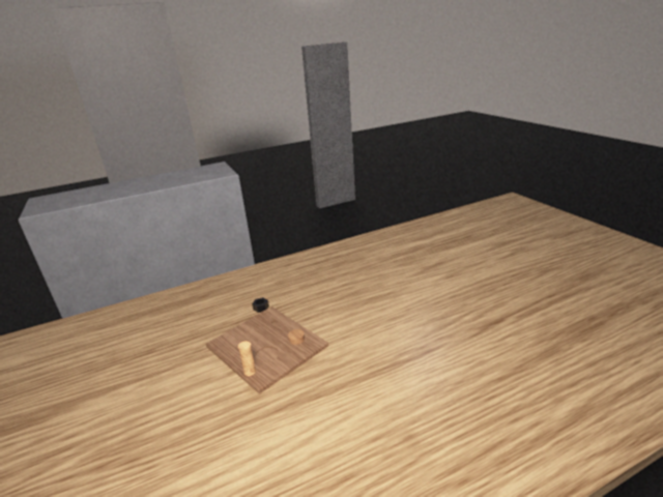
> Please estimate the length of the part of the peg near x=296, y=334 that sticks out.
Around 1.2 cm.
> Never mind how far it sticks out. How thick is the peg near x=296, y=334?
Around 3.1 cm.
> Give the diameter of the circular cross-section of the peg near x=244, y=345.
Around 2.1 cm.
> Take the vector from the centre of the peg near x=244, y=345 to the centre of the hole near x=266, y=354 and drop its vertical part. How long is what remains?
Around 5.0 cm.
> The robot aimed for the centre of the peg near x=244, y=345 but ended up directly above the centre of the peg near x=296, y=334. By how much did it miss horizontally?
Around 11.3 cm.
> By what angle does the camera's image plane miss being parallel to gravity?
Around 28°.
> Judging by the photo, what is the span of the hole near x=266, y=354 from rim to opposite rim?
Around 4.5 cm.
